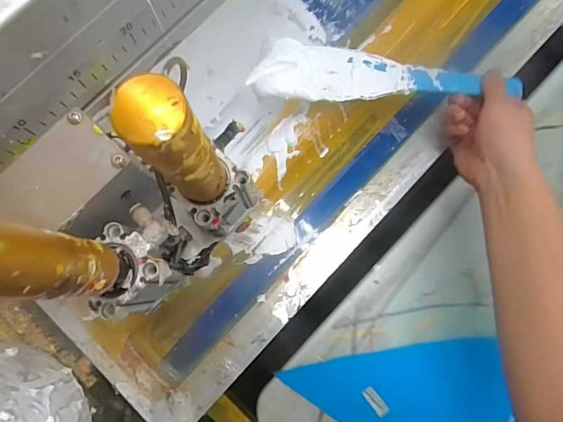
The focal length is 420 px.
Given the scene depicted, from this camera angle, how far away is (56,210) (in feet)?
0.797

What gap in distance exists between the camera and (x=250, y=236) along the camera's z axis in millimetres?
506

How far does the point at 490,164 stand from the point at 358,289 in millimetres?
216

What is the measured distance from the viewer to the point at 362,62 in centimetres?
46.4

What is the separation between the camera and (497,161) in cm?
39.9

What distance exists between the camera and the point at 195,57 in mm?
546

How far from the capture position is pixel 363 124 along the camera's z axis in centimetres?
53.3

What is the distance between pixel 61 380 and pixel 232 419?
330 millimetres

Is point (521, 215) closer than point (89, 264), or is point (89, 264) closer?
point (89, 264)

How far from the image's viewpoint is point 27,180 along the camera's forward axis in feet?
0.812

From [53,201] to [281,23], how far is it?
0.428 m

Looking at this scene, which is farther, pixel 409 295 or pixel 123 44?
pixel 409 295

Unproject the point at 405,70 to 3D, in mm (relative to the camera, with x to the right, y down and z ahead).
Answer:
(137, -156, 461)

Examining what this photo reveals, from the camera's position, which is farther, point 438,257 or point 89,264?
point 438,257

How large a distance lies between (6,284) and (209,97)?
0.437 meters

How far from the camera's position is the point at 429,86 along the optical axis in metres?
0.454

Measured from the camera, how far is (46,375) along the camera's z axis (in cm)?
38.8

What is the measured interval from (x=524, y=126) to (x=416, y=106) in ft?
0.516

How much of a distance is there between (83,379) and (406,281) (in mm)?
390

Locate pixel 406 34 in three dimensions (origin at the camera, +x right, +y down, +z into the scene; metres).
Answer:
(0.163, -0.231, 0.542)

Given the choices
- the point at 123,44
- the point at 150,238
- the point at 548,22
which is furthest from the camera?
the point at 548,22

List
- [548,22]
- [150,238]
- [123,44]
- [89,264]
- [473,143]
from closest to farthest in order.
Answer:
1. [89,264]
2. [150,238]
3. [123,44]
4. [473,143]
5. [548,22]

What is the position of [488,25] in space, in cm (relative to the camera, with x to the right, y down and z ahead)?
(27.4, -24.5, 54.9)
